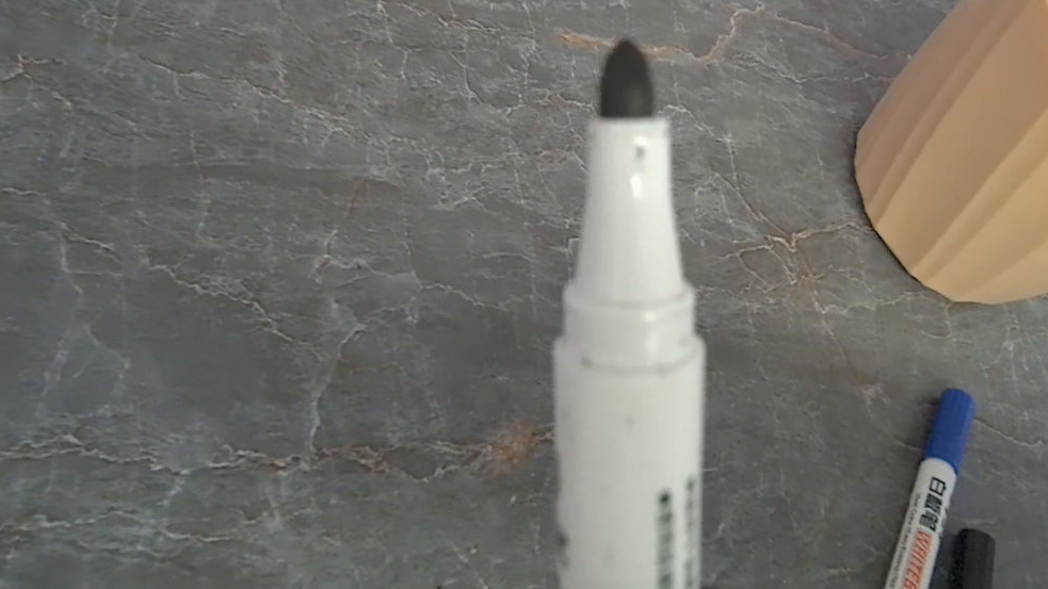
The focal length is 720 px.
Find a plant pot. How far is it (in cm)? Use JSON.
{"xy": [1022, 198], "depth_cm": 26.7}
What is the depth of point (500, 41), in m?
0.305
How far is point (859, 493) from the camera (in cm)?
28.3
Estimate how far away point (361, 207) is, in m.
0.254
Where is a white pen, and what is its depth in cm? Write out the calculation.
Position in the image: (625, 358)
Opposite edges: (558, 460), (700, 460)
Span in pixels = 700 - 558 = 142 px
Real span: about 1.3 cm
Distance from the camera = focal length * real span / span in pixels = 720 * 1.3 / 142 = 6.6 cm
